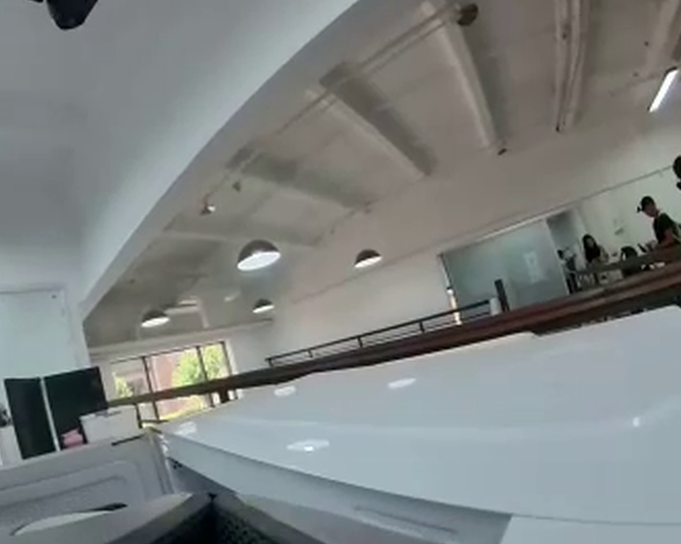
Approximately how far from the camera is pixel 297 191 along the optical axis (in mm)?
5045

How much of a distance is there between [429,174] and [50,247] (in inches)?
235.76

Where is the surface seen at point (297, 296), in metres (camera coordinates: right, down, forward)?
(-0.905, 0.522, 6.764)

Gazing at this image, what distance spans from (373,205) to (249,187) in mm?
2689

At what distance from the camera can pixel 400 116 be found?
14.961 ft

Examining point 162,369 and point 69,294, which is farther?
point 162,369

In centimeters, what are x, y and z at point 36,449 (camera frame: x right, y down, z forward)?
(-131.2, 78.5, 78.9)

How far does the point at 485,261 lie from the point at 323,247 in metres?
3.038

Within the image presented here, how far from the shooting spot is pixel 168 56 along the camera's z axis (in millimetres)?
1613

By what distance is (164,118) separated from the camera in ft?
5.388

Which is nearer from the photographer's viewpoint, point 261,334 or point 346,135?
point 346,135

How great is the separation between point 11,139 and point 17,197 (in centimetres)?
80.1

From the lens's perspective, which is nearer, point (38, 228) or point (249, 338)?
point (38, 228)

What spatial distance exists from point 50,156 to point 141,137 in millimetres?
1632

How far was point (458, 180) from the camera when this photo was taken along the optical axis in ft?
18.940

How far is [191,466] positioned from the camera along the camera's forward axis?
21.1 cm

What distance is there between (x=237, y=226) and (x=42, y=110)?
11.698 feet

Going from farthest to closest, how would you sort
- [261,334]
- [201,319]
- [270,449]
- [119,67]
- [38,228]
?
[261,334]
[201,319]
[38,228]
[119,67]
[270,449]

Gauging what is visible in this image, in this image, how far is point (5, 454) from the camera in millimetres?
1372

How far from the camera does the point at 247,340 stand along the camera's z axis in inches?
240.77

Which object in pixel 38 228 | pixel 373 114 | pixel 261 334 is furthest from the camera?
pixel 261 334

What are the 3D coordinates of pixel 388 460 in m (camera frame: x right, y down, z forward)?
(0.025, 0.076, 0.122)

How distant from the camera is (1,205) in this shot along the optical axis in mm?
2029
